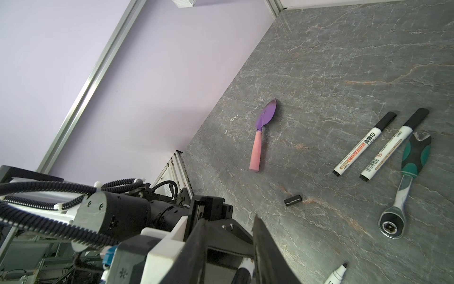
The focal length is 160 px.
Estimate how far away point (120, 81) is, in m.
0.533
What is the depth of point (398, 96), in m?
0.282
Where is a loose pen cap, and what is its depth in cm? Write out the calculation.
Position in the image: (293, 200)
Edges: (284, 203), (301, 197)
Apparent span = √((301 − 284)² + (203 − 197)²) = 18 px
Real span ≈ 3.6 cm
Depth = focal length × real span ÷ apparent span = 160 × 3.6 ÷ 18 = 32.0 cm
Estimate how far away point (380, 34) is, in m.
0.340
